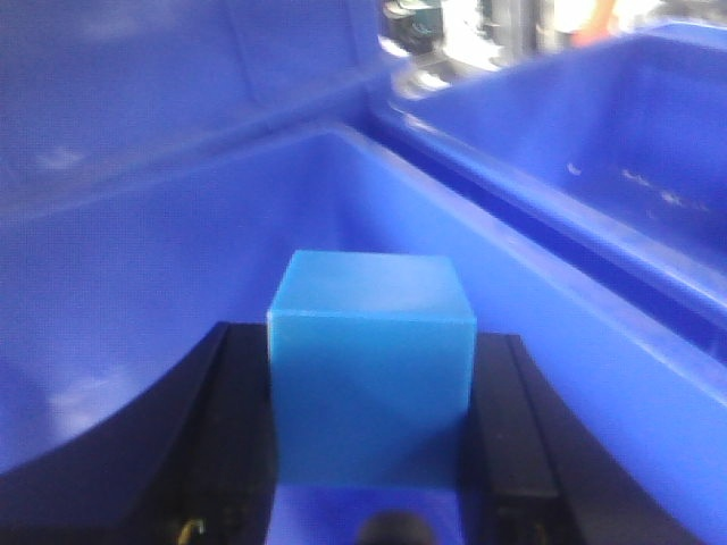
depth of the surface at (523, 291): 0.30 m.
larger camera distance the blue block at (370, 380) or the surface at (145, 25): The surface at (145, 25).
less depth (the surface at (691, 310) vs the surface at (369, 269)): The surface at (369, 269).
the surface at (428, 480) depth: 0.11 m.
